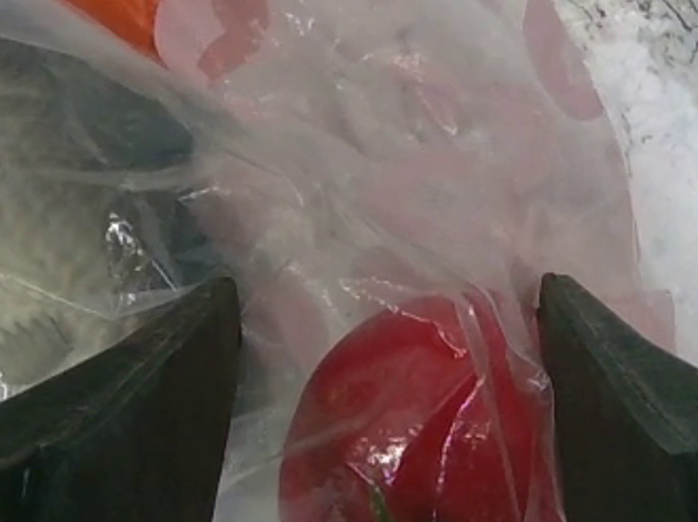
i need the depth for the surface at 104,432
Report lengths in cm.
approximately 8.9 centimeters
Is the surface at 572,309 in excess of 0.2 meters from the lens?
no
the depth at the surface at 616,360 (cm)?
approximately 10.1 centimeters
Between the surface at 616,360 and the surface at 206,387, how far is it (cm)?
approximately 5.9 centimeters
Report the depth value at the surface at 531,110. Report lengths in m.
approximately 0.196 meters
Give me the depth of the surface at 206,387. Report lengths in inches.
approximately 5.0 inches
